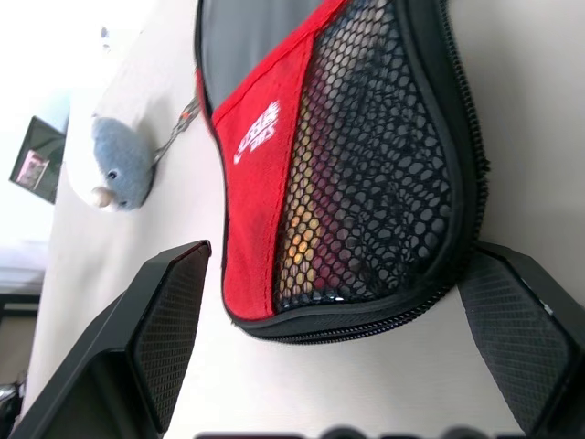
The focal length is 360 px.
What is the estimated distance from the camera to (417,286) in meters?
0.09

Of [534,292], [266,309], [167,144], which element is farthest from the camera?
[167,144]

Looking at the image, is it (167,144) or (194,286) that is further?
(167,144)

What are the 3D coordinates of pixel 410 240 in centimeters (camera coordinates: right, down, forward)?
(3.1, 0.5, 9.0)

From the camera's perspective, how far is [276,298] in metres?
0.13

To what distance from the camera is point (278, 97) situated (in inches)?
6.21

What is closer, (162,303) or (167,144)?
(162,303)

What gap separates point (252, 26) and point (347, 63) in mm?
104

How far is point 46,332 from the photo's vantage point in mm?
520

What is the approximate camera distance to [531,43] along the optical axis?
0.10 m

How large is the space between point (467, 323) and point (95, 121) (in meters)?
0.30

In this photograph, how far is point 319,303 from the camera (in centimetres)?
10.9

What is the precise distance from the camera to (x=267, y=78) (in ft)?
0.56

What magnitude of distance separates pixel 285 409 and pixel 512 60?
0.15 meters

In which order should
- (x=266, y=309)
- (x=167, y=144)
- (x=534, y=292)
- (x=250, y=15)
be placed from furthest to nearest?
(x=167, y=144) → (x=250, y=15) → (x=266, y=309) → (x=534, y=292)

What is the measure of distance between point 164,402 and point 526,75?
0.408 ft

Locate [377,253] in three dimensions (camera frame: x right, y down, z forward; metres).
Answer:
(0.024, 0.009, 0.096)

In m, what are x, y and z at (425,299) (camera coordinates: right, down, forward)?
(0.034, 0.019, 0.087)

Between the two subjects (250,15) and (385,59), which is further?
(250,15)

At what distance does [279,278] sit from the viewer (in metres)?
0.13

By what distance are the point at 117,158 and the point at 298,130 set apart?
8.05 inches

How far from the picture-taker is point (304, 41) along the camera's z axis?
0.15m

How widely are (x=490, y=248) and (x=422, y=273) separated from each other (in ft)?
0.06
